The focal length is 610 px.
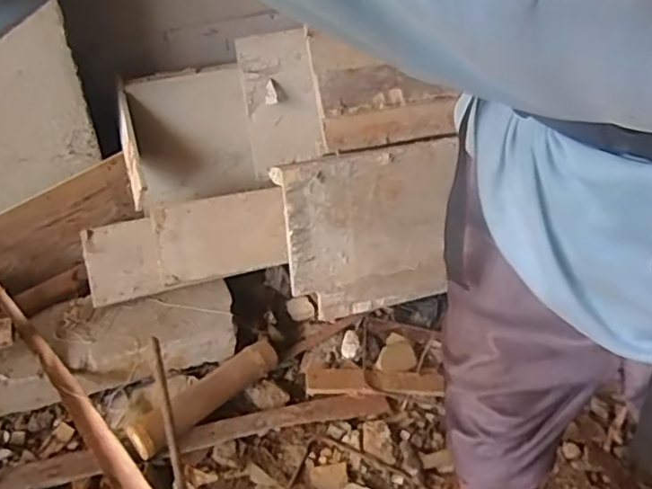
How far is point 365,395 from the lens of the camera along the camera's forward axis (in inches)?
52.46

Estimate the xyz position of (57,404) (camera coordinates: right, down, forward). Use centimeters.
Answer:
(-57.6, 34.1, 126.6)

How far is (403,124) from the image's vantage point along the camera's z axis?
1408 mm

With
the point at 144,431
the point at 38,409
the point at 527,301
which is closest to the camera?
the point at 527,301

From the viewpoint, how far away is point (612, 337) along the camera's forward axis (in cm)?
51.8

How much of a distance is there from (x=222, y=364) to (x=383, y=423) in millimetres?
344

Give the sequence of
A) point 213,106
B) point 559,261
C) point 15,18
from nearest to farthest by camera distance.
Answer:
point 15,18 < point 559,261 < point 213,106

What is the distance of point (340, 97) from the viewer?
4.489ft

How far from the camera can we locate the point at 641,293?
47.0 cm

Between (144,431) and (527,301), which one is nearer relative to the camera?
(527,301)

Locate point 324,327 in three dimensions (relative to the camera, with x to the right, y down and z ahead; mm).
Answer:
(-13, 186, 1461)

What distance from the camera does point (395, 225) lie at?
1.378 m

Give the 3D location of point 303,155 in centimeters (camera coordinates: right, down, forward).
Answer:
(-6.0, -21.6, 144.9)

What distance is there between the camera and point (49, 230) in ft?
4.285

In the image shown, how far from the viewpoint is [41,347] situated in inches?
46.78

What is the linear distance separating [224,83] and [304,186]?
362 millimetres

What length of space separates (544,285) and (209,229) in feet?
2.841

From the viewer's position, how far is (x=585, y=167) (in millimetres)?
436

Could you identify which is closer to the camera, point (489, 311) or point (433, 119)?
point (489, 311)

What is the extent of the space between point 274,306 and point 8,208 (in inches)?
25.99

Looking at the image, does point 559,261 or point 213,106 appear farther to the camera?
point 213,106

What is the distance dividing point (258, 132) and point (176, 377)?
58.5 cm

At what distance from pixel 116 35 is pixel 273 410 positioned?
0.875m
